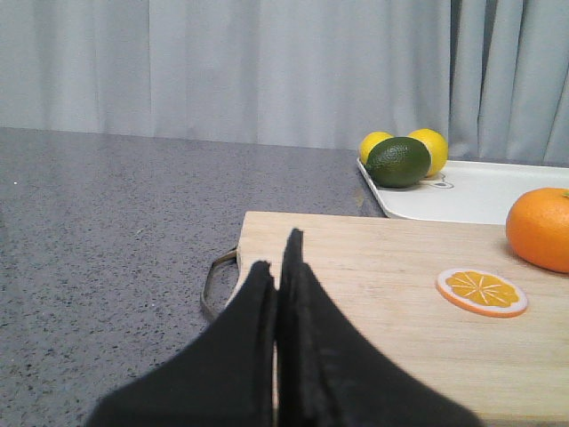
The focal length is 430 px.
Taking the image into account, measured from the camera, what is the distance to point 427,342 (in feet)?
0.809

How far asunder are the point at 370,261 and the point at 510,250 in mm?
132

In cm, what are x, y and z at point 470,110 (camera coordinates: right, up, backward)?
(31.9, 14.3, -75.5)

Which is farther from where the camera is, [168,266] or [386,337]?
[168,266]

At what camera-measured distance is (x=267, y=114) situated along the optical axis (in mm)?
742

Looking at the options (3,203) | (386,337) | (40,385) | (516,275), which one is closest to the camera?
(40,385)

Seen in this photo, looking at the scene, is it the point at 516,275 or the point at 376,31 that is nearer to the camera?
the point at 516,275

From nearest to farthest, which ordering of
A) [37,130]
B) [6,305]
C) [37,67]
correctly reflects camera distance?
1. [6,305]
2. [37,67]
3. [37,130]

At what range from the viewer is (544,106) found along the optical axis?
2.494 ft

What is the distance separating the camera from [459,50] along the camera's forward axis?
0.721 meters

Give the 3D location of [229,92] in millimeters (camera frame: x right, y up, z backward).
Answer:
(-92, 169, -725)

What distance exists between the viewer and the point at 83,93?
0.710 metres

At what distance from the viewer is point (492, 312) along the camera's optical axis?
27.3cm

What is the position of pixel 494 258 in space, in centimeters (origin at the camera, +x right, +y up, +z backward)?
(16.9, -5.2, -35.5)

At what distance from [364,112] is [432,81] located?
122mm

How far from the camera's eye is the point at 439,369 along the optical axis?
226 mm

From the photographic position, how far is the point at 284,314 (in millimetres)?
103

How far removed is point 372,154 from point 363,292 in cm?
29.3

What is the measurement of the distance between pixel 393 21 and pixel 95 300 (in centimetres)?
61.5

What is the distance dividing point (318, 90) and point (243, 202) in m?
0.327

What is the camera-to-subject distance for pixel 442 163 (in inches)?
23.64

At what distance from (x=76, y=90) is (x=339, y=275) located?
591 millimetres

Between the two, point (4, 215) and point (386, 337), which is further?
point (4, 215)
